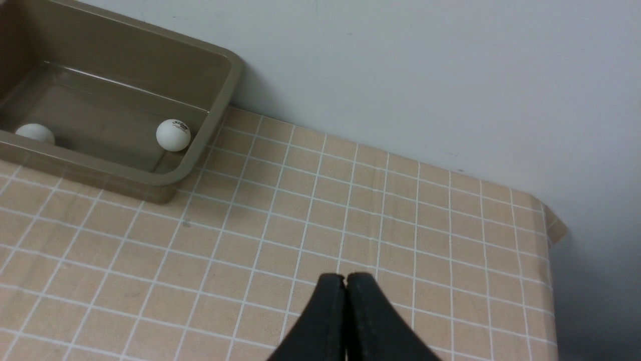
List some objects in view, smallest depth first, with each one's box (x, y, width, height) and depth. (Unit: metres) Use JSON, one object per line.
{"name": "white ball", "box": [16, 123, 39, 21], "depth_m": 0.516}
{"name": "white ball", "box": [156, 119, 35, 33], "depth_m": 0.555}
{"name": "brown tray", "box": [0, 0, 243, 203], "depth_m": 0.605}

